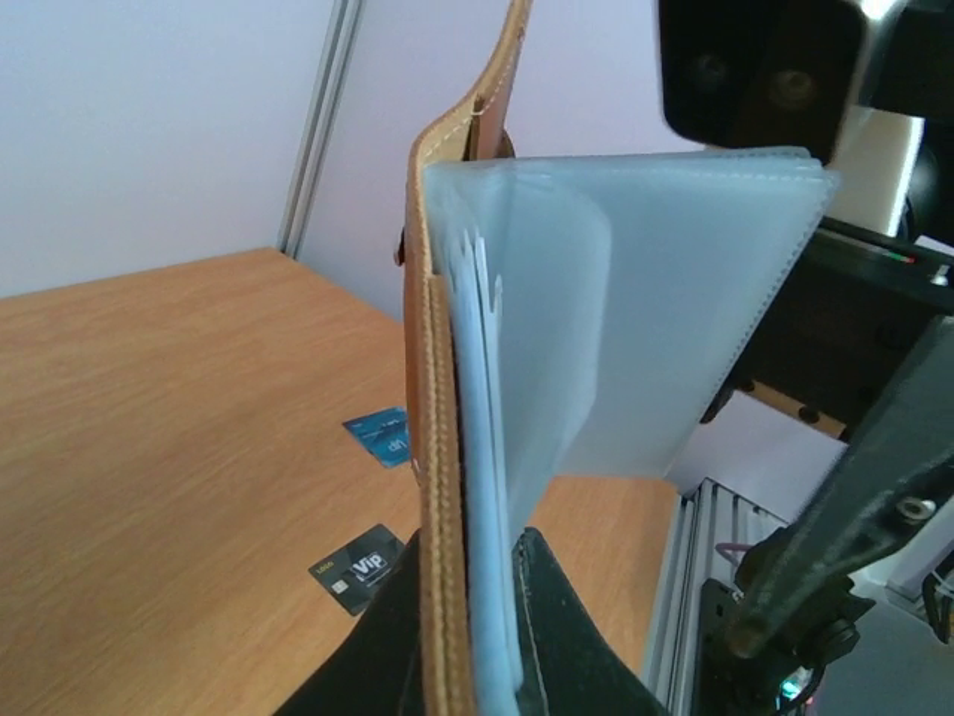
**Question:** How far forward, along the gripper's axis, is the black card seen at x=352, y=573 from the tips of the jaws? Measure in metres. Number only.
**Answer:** 0.268

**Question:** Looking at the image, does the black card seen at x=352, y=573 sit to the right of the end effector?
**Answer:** no

